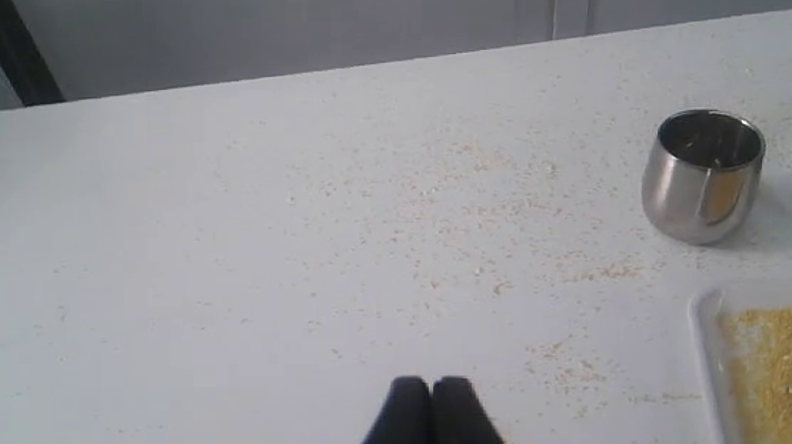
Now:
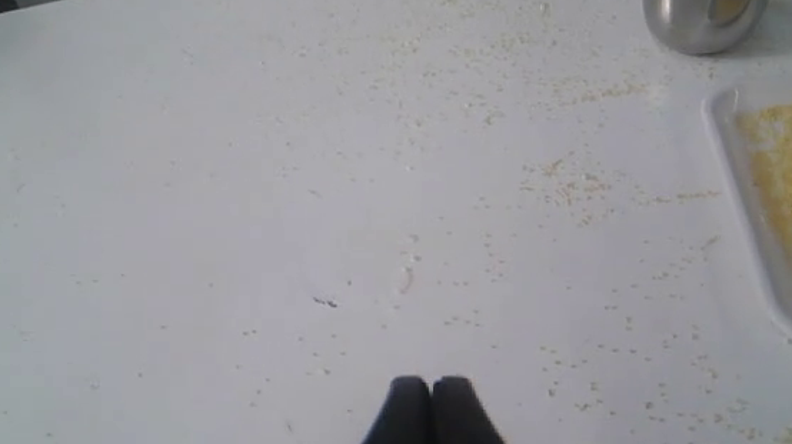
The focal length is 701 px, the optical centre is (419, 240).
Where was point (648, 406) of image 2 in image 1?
out of view
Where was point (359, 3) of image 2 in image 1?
[382, 141]
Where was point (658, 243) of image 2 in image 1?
out of view
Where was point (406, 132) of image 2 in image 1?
[422, 293]
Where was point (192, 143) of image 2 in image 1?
[224, 282]
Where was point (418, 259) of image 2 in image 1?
hidden
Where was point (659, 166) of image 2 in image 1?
[648, 361]
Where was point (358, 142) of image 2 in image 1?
[377, 298]
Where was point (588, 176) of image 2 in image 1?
[584, 363]
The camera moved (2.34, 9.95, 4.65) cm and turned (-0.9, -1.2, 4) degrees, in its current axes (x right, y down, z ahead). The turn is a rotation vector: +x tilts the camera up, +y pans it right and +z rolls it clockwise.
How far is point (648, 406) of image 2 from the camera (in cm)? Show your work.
In image 1: out of view, so can't triangulate
Depth by eye ~ 29.5 cm
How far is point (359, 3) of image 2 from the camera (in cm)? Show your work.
In image 1: (382, 141)
Lens distortion: small
With the camera's turn undone = (382, 141) rotated by (0.9, 1.2, -4) degrees = (389, 132)
Disparity in y = 132 - 3 = 129 px
Pixels from centre = 132 - 240 = -108 px
Depth = (focal length * move down - pixels from centre * move ahead) / disparity = (701 * 9.95 - (-108) * 4.65) / 129 = (6974.95 - (-502.2)) / 129 = 7477.15 / 129 = 58.0 cm
